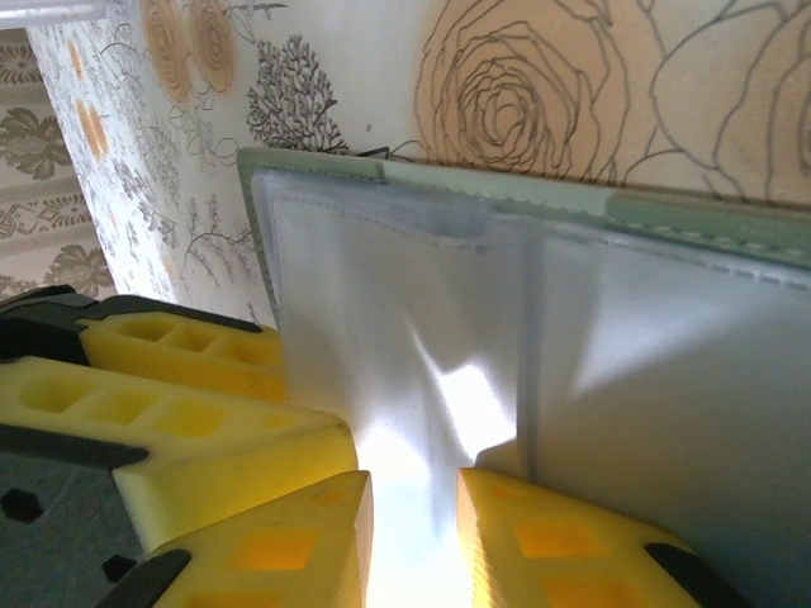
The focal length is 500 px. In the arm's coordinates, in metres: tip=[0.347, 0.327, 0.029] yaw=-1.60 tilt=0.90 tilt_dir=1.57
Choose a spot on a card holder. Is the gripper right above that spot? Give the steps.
Card holder: pixel (710, 209)
Spot straight below the gripper: (458, 464)
Offset right in the image ≈ 0.033 m
Offset up in the image ≈ 0.059 m
Image right, in the arm's axes = (cos(yaw), sin(yaw)) = (cos(-1.60), sin(-1.60)) = (-0.029, -1.000)
Image up, in the arm's axes = (-sin(yaw), cos(yaw)) = (1.000, -0.029)
Move = offset right × image right + offset up × image up = 0.033 × (-0.029, -1.000) + 0.059 × (1.000, -0.029) = (0.058, -0.035) m
Target = tip + move = (0.347, 0.327) + (0.058, -0.035) = (0.405, 0.292) m
Distance to move = √(0.058² + (-0.035)²) = 0.068 m
Lined up (within 0.02 m)? 0.068 ≥ 0.02, so no
